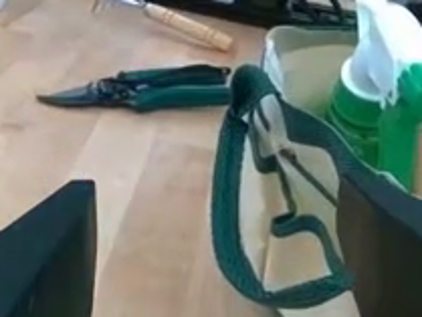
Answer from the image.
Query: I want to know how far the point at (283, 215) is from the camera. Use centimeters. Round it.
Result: 30 cm.
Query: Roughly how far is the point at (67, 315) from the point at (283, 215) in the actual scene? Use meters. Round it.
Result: 0.22 m.
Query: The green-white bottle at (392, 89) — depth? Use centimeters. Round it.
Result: 24 cm.
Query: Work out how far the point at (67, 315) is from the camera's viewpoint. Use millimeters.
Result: 86 mm.
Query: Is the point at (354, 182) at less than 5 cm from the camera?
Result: No.
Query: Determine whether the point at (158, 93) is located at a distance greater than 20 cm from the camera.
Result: Yes.
